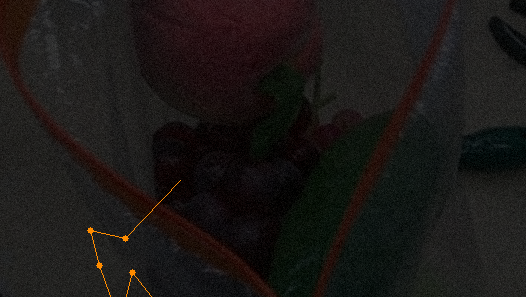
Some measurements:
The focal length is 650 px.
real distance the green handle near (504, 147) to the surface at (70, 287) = 27.7 centimetres
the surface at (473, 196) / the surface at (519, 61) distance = 12.0 centimetres
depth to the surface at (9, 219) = 40.6 centimetres
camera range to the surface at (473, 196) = 40.7 centimetres
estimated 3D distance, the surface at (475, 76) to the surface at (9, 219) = 33.0 centimetres
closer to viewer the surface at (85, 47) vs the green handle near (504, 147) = the surface at (85, 47)
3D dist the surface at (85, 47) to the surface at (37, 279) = 25.3 centimetres
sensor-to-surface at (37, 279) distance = 38.4 centimetres
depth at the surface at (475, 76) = 45.9 centimetres
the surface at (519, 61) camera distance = 46.4 centimetres
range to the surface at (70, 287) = 38.1 centimetres
